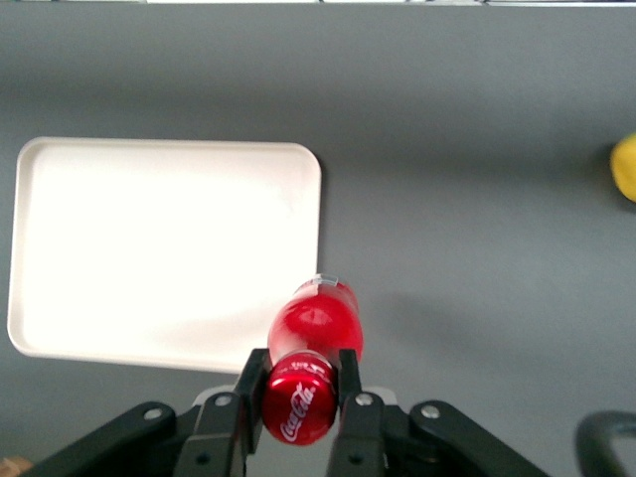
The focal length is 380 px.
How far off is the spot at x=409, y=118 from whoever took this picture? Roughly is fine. 44 cm
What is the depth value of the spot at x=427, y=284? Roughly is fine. 44 cm
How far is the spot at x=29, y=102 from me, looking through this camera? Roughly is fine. 48 cm
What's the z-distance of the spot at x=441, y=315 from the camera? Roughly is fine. 43 cm
